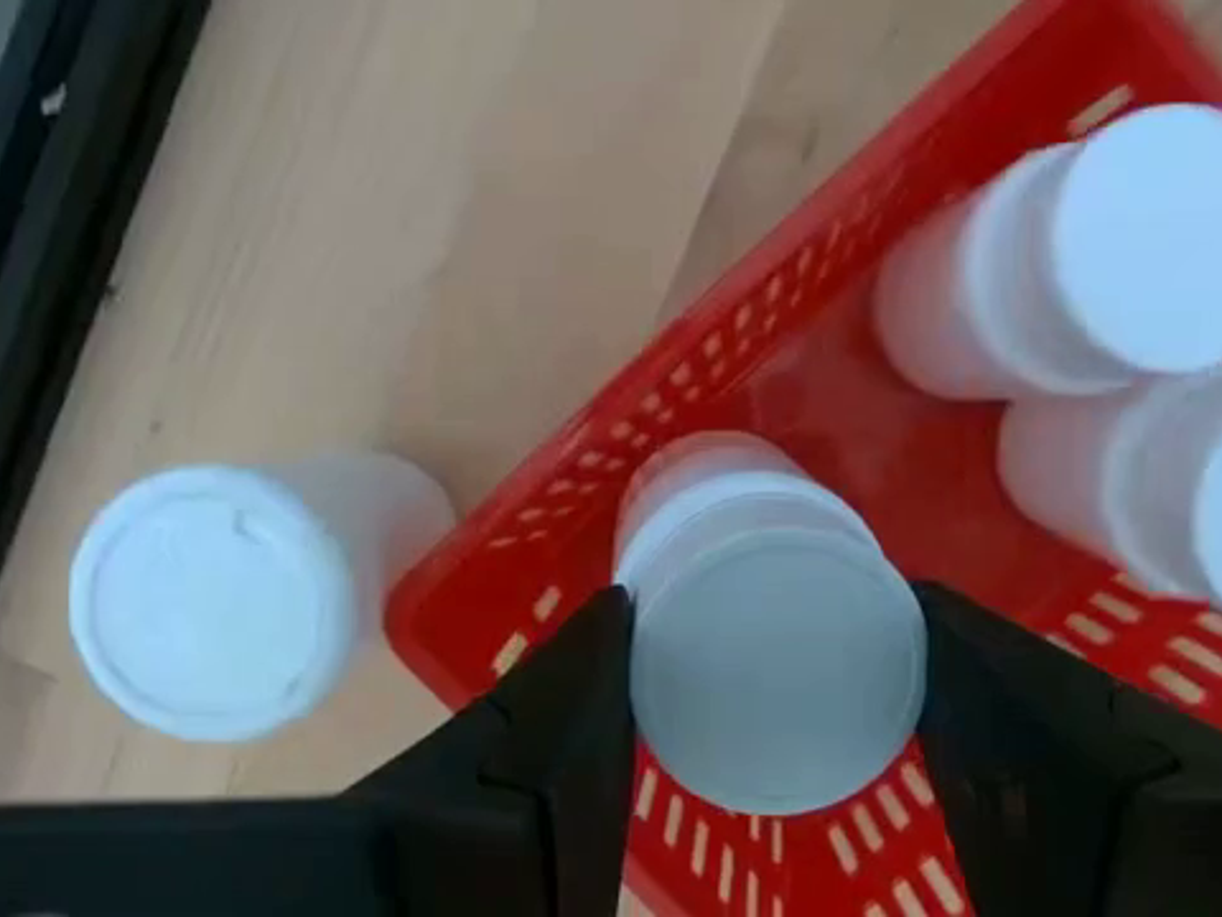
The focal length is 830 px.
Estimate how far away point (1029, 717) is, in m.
0.071
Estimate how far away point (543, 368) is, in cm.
17.7
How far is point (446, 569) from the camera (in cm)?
12.7
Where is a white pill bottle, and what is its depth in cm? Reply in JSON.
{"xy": [775, 635], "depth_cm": 8.9}
